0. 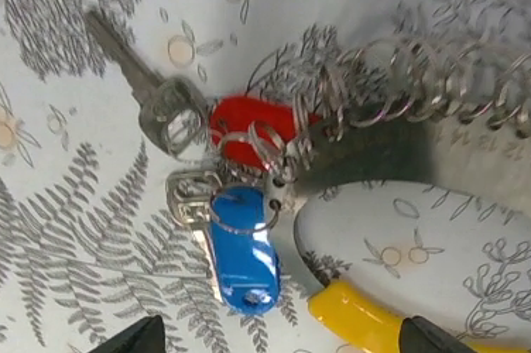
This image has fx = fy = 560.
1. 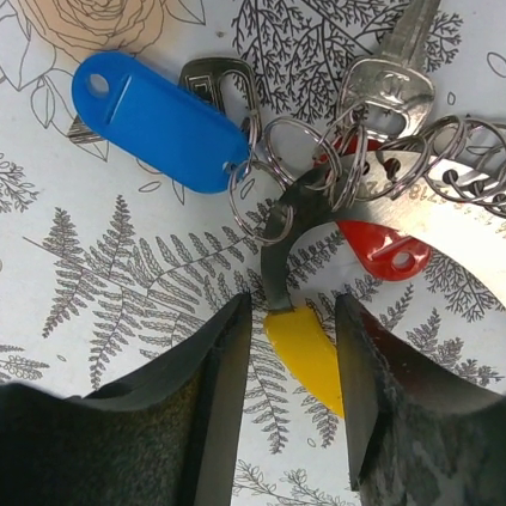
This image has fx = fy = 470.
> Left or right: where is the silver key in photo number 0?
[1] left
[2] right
[1] left
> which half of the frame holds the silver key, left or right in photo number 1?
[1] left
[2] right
[2] right
